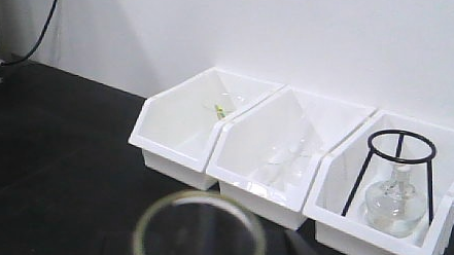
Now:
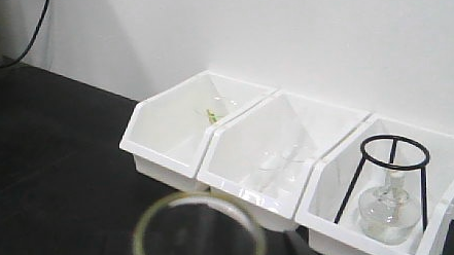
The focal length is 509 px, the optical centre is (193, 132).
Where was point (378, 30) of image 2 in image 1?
[385, 26]
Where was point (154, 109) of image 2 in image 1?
[163, 105]
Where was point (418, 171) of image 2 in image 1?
[424, 165]
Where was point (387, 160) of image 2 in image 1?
[394, 154]
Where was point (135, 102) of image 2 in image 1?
[143, 98]
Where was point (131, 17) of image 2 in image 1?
[139, 15]
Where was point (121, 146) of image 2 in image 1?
[130, 141]
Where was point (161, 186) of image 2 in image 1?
[169, 180]
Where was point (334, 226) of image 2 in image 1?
[341, 219]
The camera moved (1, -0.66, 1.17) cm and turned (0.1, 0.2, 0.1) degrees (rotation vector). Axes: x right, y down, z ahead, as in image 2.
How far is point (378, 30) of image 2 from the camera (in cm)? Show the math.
Same point in image 1: (385, 26)
Lens distortion: small
Without the rotation = (385, 26) rotated by (-0.1, -0.2, -0.1) degrees = (383, 27)
Shift in x = 383 - 378 = 5 px, too small to triangulate
Depth by eye: about 72.0 cm
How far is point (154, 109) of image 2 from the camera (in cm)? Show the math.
Same point in image 1: (163, 105)
Lens distortion: small
Without the rotation = (163, 105) rotated by (-0.1, -0.2, -0.1) degrees = (161, 106)
Shift in x = 161 - 154 = 7 px, too small to triangulate
Depth by eye: about 84.4 cm
